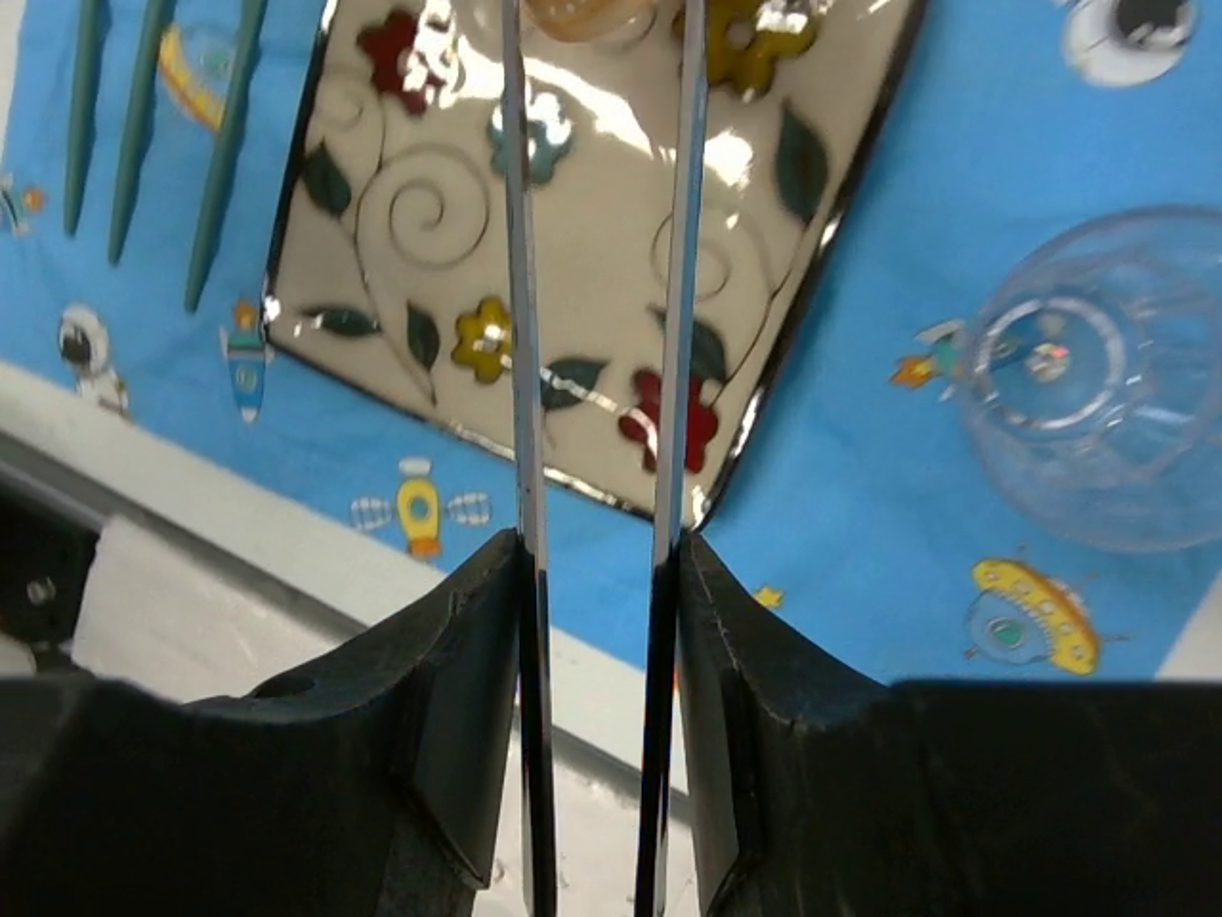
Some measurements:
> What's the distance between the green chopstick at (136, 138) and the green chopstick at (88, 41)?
1.8 in
